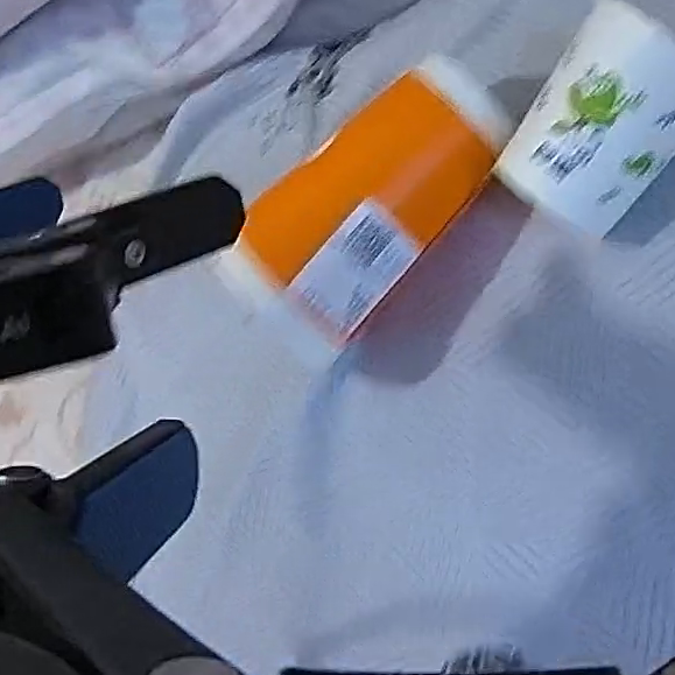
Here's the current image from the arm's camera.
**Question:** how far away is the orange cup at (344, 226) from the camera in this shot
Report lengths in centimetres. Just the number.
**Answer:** 35.0

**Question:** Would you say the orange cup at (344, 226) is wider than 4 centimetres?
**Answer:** yes

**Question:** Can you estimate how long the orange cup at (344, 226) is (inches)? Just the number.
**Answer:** 5.0

